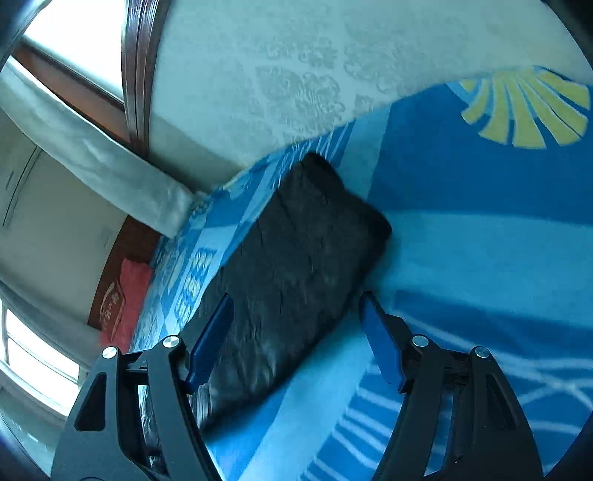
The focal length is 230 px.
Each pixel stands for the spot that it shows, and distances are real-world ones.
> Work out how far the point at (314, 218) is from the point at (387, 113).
approximately 0.114 m
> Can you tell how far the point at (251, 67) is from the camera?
approximately 0.192 m
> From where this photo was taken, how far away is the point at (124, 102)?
approximately 0.308 m
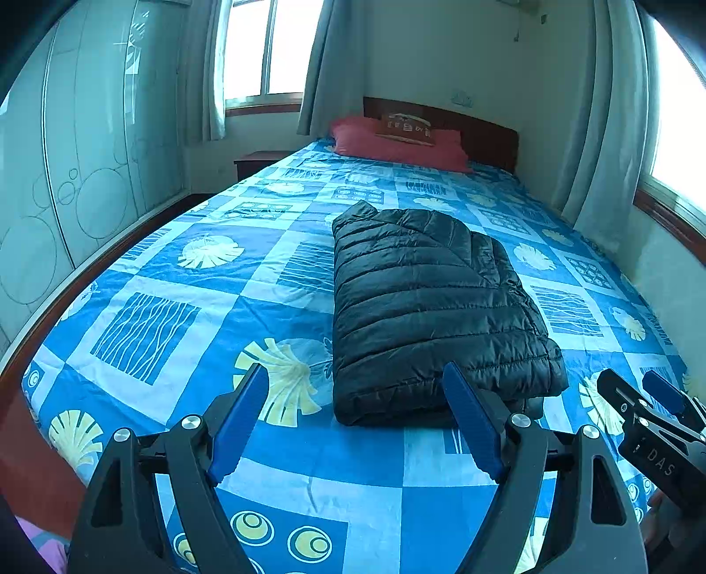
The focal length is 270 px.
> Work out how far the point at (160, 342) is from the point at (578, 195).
approximately 1.322 m
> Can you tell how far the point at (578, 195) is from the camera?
approximately 0.758 m
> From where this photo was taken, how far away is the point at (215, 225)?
approximately 0.554 m
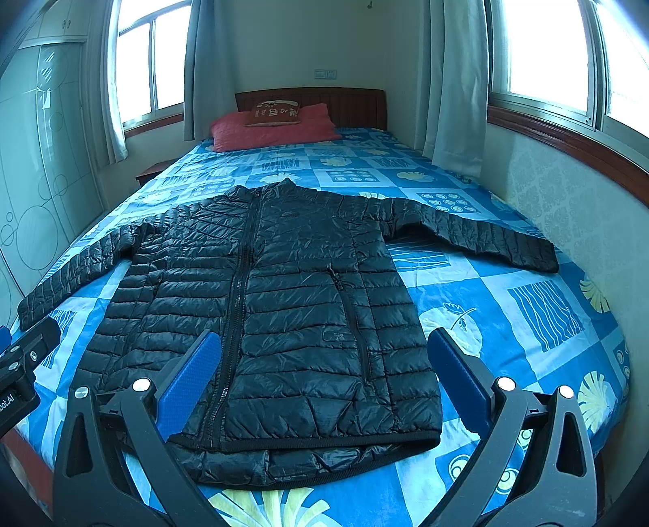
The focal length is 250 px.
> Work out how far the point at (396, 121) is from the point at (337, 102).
approximately 0.474 m
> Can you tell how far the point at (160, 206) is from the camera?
approximately 0.685 m
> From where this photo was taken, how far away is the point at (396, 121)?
approximately 1.494 m
